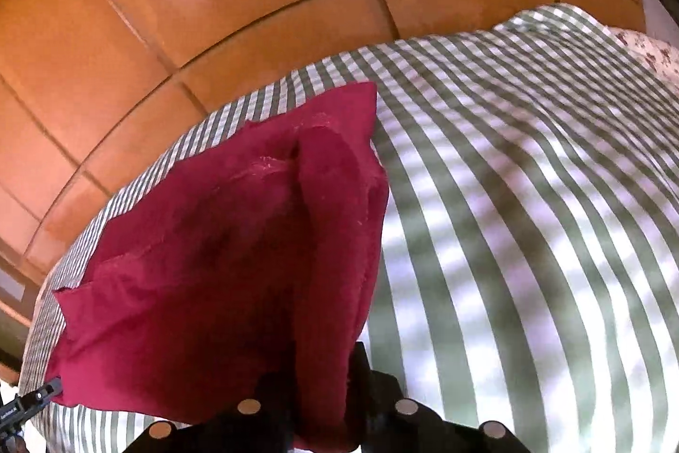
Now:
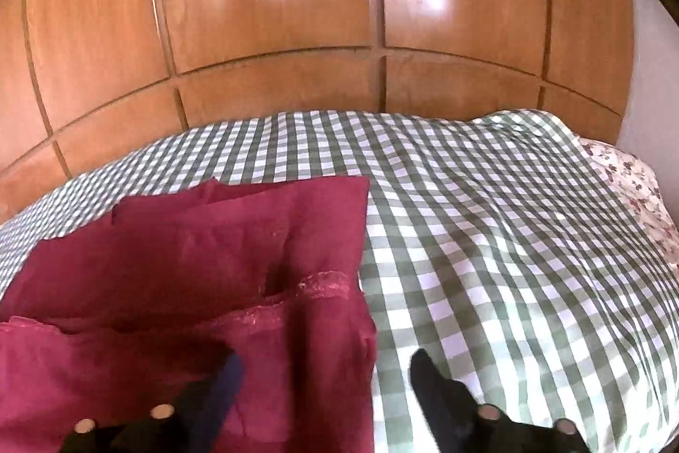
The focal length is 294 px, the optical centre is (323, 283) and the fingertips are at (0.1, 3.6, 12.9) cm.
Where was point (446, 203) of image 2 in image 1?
[486, 115]
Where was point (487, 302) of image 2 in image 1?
[553, 220]
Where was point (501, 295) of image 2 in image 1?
[568, 209]
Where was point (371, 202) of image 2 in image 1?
[400, 129]
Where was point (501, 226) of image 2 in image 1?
[553, 128]
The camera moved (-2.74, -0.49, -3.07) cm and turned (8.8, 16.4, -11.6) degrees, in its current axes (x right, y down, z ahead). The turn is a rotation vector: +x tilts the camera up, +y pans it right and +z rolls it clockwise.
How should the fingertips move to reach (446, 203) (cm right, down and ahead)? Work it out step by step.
Same point in image 1: (486, 115)
Lens distortion: too large to triangulate
Depth ~ 29.1 cm
Right of the camera ~ 13.4 cm
Down from the camera ~ -8.7 cm
From the fingertips = (right, down, depth) - fingertips = (13.4, -8.7, 29.1) - (0.1, 3.6, 12.9) = (13.3, -12.3, 16.2) cm
Is that point where the fingertips would close? no
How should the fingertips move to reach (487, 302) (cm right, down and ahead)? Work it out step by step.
Same point in image 1: (553, 220)
Lens distortion: too large to triangulate
Depth ~ 17.9 cm
Right of the camera ~ 11.3 cm
Down from the camera ~ 1.3 cm
From the fingertips = (right, down, depth) - fingertips = (11.3, 1.3, 17.9) - (0.1, 3.6, 12.9) = (11.2, -2.3, 5.0) cm
Is that point where the fingertips would close? no
